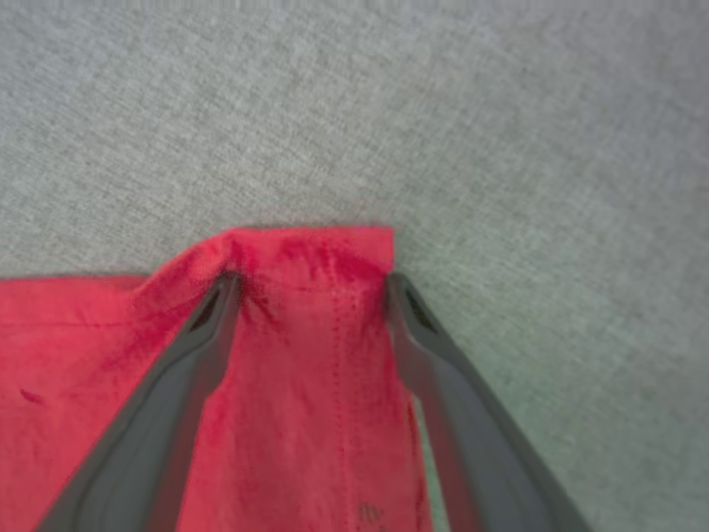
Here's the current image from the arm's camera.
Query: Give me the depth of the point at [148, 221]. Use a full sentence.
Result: The z-distance from the camera to the point at [148, 221] is 0.086 m.
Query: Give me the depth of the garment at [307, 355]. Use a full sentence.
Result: The z-distance from the camera to the garment at [307, 355] is 0.095 m.
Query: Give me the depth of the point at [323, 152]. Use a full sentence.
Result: The z-distance from the camera to the point at [323, 152] is 0.088 m.
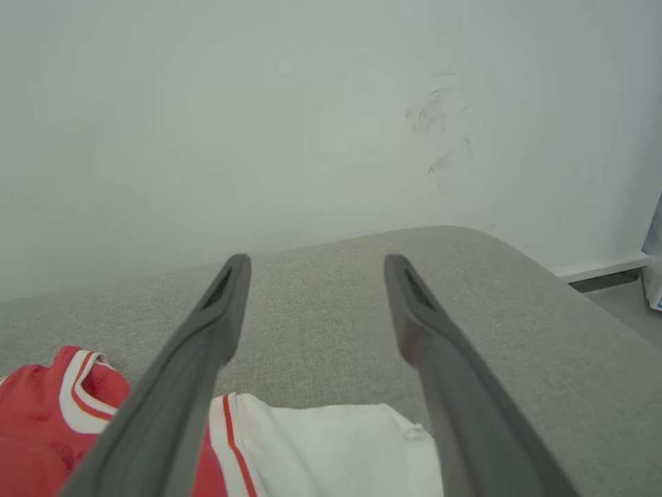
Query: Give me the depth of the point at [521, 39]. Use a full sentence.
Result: The z-distance from the camera to the point at [521, 39] is 0.530 m.
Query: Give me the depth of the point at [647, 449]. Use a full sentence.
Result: The z-distance from the camera to the point at [647, 449] is 0.183 m.
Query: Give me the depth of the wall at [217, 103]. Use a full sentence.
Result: The z-distance from the camera to the wall at [217, 103] is 0.485 m.
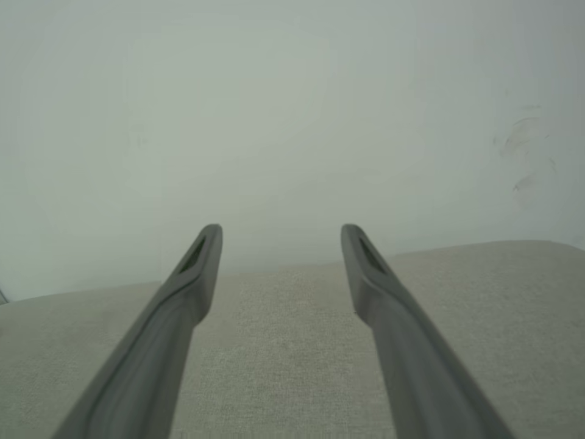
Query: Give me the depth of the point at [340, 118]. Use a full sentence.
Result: The z-distance from the camera to the point at [340, 118] is 0.569 m.
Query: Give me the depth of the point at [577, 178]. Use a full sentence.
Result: The z-distance from the camera to the point at [577, 178] is 0.575 m.
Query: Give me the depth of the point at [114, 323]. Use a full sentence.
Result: The z-distance from the camera to the point at [114, 323] is 0.411 m.
